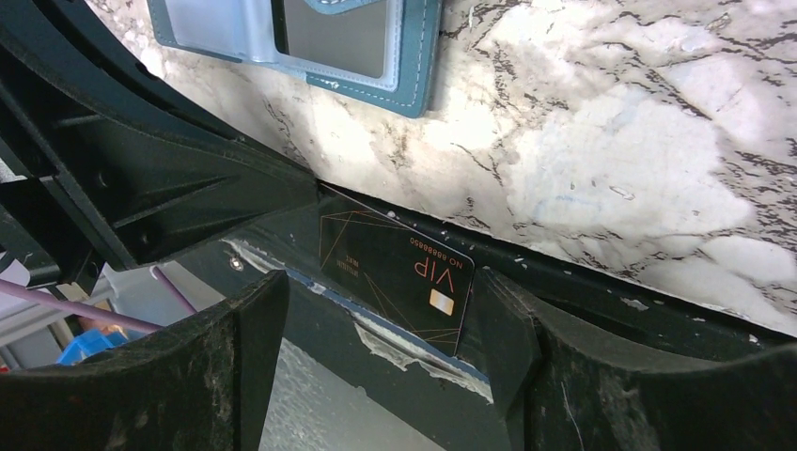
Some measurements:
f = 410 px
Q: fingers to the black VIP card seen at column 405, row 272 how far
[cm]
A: 2.7 cm
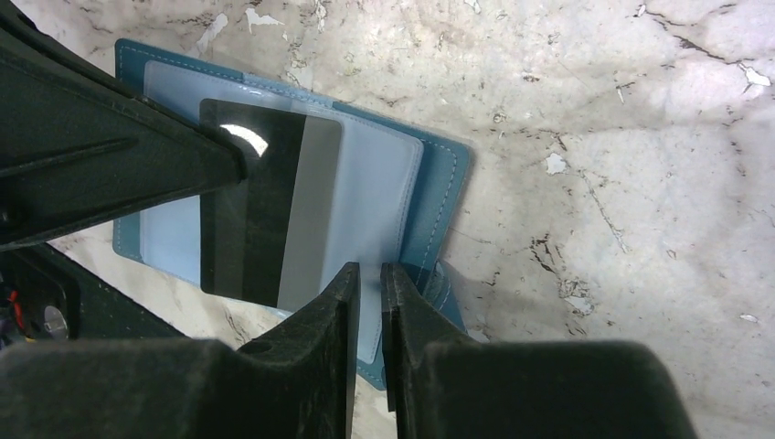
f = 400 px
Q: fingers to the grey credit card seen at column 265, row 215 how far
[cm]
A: 5.1 cm
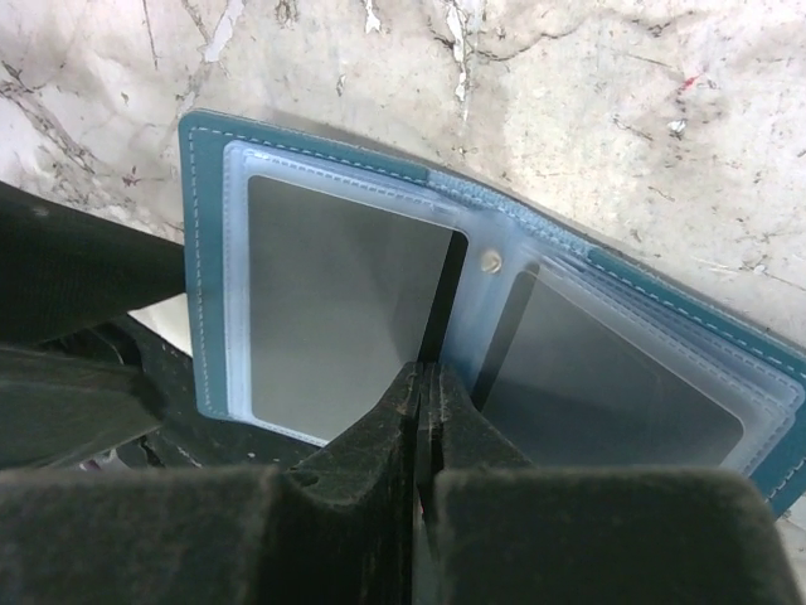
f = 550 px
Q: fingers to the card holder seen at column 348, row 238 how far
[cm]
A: 4.2 cm
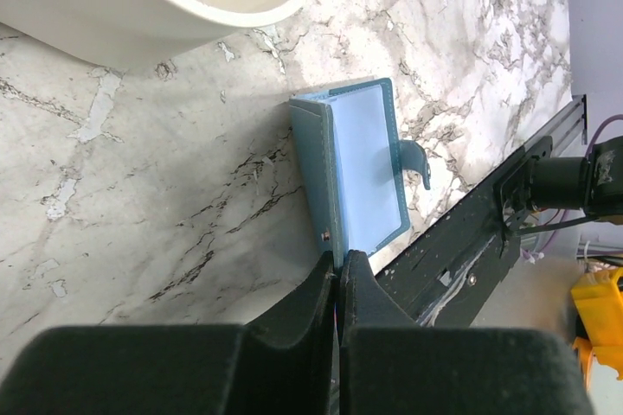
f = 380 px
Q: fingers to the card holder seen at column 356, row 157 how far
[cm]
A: 7.8 cm
